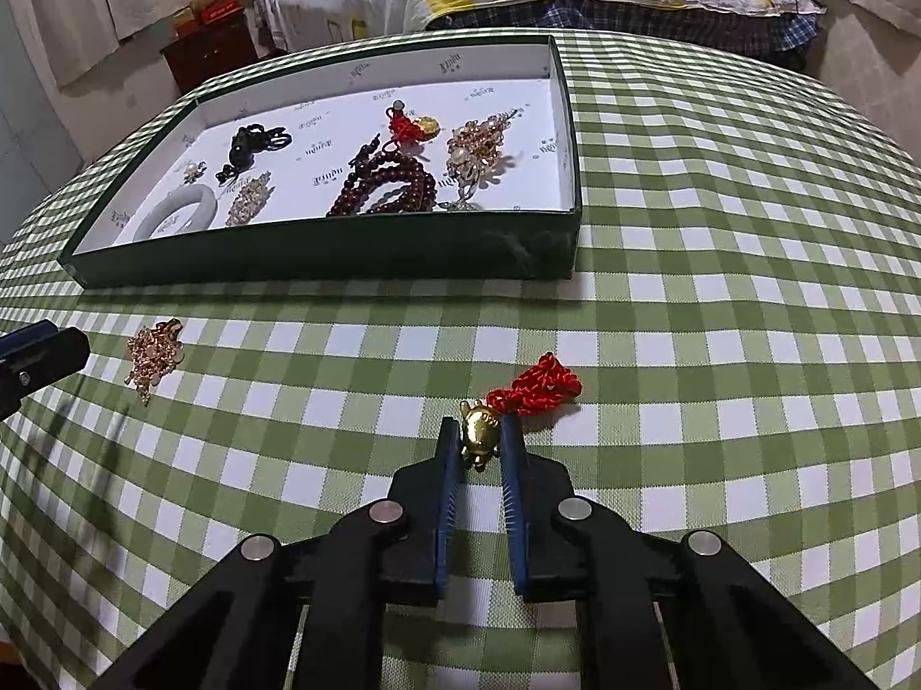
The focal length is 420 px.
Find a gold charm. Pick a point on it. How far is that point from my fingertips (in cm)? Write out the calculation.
Where the fingertips would meet: pixel (484, 441), depth ≈ 12.9 cm
Gold charm: pixel (481, 421), depth ≈ 12.6 cm
Ahead = object depth - fingertip depth = 12.6 - 12.9 = -0.3 cm
Right of the fingertips ≈ -0.1 cm
Down from the fingertips ≈ -0.7 cm
Total distance = √(ahead² + right² + down²) = √((-0.3)² + (-0.1)² + (-0.7)²) = 0.8 cm
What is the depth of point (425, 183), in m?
0.193
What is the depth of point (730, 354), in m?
0.136
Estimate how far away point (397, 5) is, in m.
0.448
